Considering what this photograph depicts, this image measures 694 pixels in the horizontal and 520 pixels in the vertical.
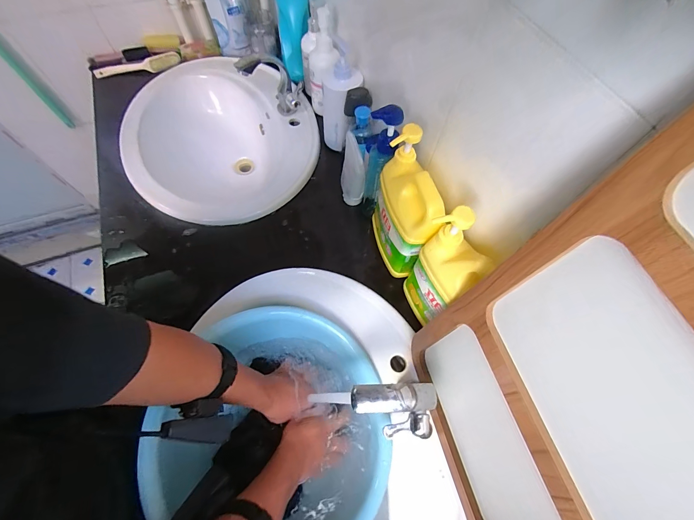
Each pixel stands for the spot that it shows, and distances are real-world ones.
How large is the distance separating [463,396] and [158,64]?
1.059 meters

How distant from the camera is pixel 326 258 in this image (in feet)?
2.074

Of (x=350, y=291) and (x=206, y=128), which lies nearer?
(x=350, y=291)

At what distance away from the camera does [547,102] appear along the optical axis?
29.8 cm

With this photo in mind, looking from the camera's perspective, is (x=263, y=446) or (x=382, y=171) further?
(x=382, y=171)

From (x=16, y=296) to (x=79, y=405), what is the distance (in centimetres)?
11.3

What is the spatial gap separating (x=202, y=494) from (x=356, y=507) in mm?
206

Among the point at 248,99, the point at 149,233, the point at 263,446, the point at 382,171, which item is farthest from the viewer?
the point at 248,99

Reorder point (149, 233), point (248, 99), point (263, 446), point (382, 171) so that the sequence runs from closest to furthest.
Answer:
point (263, 446)
point (382, 171)
point (149, 233)
point (248, 99)

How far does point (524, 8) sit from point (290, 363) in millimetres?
555

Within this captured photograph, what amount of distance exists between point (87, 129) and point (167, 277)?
804 millimetres

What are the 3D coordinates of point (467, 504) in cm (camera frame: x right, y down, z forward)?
(16.4, 33.3, 42.6)

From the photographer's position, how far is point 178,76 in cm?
84.3

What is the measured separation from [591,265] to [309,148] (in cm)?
68.5

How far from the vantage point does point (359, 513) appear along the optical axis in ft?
1.388

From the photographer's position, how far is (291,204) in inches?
26.90

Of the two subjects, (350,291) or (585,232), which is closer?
(585,232)

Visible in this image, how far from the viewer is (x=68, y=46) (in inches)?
33.94

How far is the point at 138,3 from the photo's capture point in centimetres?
82.9

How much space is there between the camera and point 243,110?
83.3cm

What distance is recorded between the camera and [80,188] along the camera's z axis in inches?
51.56

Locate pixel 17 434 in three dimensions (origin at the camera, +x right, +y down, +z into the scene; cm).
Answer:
(-26.7, 14.2, 25.4)

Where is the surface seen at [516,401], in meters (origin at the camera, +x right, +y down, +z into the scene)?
(0.174, 0.146, 0.322)
